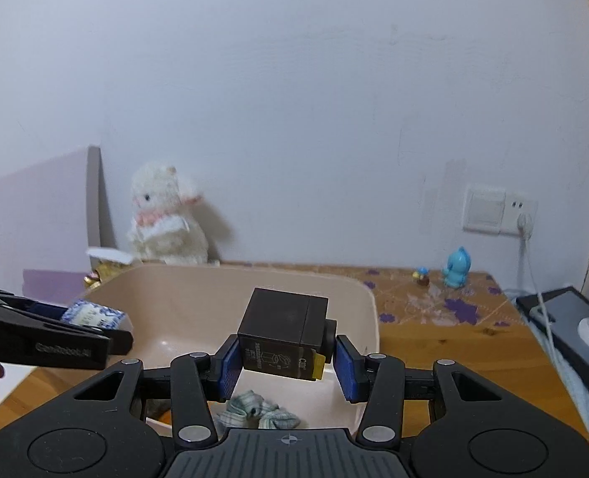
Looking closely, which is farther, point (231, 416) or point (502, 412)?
point (231, 416)

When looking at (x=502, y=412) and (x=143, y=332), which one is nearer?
(x=502, y=412)

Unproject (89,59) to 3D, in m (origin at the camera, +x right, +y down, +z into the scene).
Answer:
(-0.483, -0.448, 0.535)

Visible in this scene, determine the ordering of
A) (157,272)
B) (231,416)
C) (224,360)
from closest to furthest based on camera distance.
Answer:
1. (224,360)
2. (231,416)
3. (157,272)

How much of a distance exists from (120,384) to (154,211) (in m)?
0.505

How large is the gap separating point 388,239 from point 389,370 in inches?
20.73

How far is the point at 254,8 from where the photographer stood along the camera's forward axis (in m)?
0.471

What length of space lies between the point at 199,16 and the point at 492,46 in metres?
0.567

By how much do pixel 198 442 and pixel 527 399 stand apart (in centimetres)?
38.1

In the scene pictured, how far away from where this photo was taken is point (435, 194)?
543 mm

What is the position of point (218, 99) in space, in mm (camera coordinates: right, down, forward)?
(-143, -269, 545)

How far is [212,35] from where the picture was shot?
1.635 ft

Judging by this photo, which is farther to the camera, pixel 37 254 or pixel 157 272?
pixel 37 254

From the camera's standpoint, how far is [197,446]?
50 mm

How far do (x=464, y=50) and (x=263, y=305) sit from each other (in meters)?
0.591

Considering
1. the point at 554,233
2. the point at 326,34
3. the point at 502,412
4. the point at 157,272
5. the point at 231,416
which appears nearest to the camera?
the point at 502,412

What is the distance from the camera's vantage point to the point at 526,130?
46.2 centimetres

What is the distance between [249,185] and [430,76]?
0.403m

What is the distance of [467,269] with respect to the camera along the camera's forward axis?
495mm

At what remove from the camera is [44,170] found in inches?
23.69

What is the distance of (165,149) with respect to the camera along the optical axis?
59.4cm

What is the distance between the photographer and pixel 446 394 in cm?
6.6

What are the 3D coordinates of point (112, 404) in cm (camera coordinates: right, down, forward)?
(-4.4, 3.9, 5.8)
